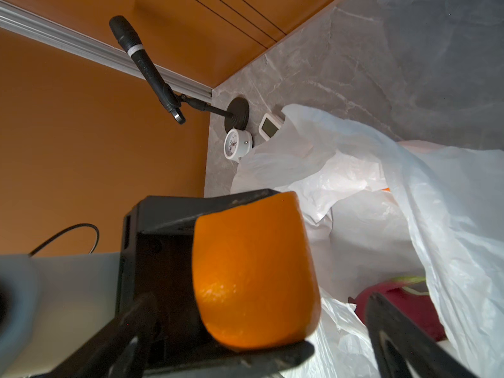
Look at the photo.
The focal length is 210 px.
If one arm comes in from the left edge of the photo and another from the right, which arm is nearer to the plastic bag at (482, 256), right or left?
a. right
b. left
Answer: a. right
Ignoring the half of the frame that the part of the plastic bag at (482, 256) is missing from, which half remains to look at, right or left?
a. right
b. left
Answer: a. right
